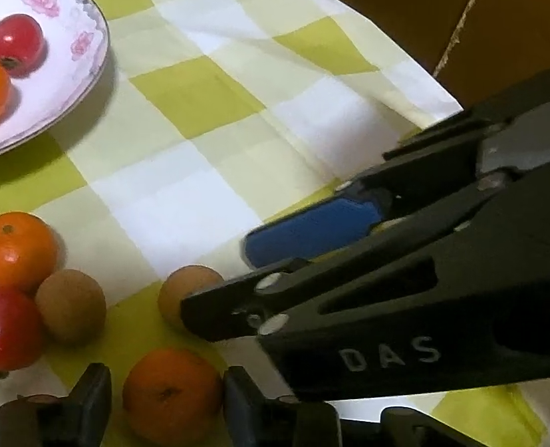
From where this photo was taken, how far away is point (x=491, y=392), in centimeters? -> That's 21.6cm.
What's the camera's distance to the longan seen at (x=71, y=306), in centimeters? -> 16.0cm from the camera.
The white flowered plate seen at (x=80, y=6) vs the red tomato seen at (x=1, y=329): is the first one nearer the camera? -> no
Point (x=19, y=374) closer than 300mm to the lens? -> yes
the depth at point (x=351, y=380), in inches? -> Maybe 4.0in.
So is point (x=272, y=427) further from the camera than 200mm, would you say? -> no
